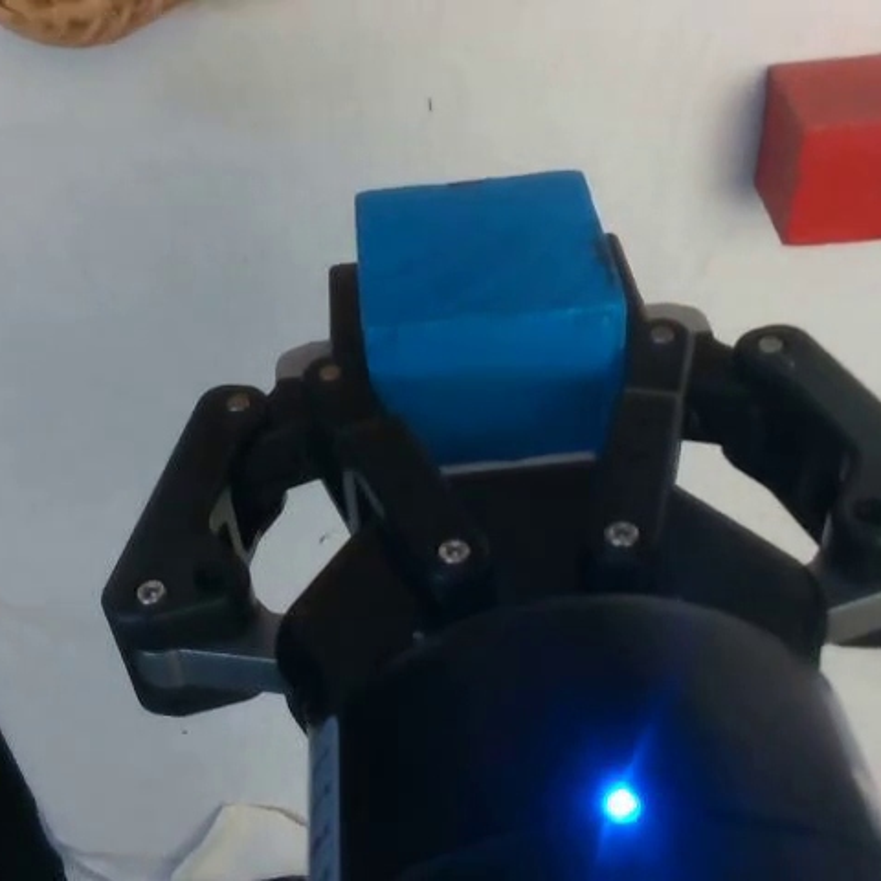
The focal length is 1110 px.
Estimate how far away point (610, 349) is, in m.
0.175
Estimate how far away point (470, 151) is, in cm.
44.2
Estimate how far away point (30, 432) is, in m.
0.558
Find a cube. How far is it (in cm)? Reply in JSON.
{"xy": [843, 145], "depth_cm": 38.2}
